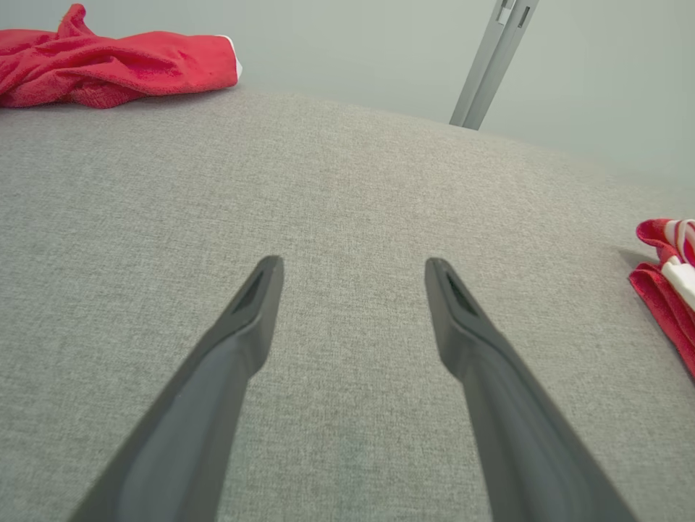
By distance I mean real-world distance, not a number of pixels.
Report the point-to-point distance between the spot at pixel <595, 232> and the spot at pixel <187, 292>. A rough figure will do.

32 centimeters.

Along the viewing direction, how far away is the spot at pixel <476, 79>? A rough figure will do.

70 centimeters.

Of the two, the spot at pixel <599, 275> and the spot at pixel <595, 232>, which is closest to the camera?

The spot at pixel <599, 275>.

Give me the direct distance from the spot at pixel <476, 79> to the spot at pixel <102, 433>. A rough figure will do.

80 centimeters.

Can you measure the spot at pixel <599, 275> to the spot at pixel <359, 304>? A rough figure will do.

19 centimeters.

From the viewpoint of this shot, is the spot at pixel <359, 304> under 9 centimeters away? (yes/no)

No.

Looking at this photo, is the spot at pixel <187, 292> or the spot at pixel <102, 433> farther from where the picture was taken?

The spot at pixel <187, 292>.

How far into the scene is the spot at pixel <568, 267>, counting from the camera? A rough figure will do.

26 centimeters.

